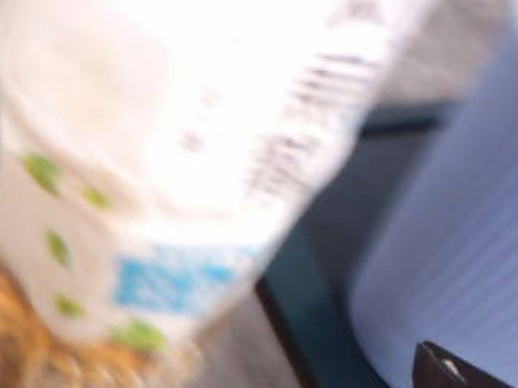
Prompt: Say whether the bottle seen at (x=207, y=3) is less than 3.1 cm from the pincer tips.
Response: nope

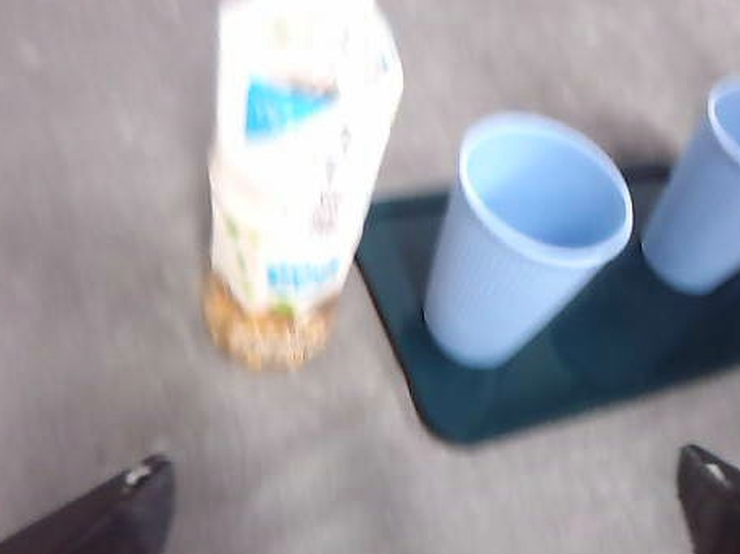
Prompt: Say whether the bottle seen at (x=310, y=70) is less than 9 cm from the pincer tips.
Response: nope

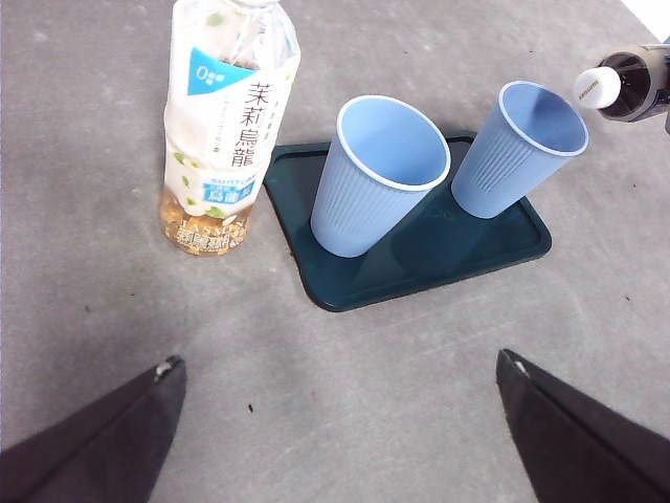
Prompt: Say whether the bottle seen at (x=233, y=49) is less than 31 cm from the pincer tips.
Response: yep

